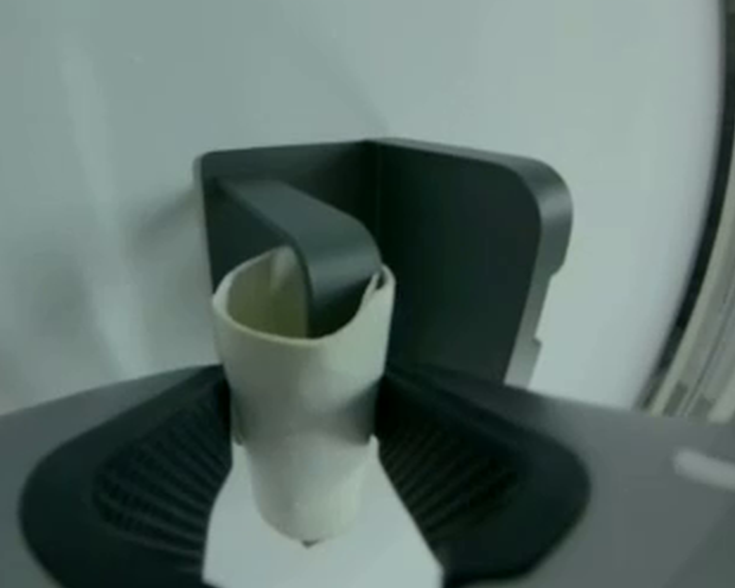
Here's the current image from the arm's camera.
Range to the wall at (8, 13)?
5.4 cm
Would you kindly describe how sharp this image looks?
The image looks rather soft and slightly blurry, with little fine detail.
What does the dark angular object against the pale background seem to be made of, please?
It seems to be made of smooth, matte plastic or painted metal.
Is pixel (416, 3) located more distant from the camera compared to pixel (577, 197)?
no
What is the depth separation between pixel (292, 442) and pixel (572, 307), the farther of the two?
18.8 cm
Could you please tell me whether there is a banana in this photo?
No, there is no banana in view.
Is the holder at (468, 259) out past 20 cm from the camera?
no
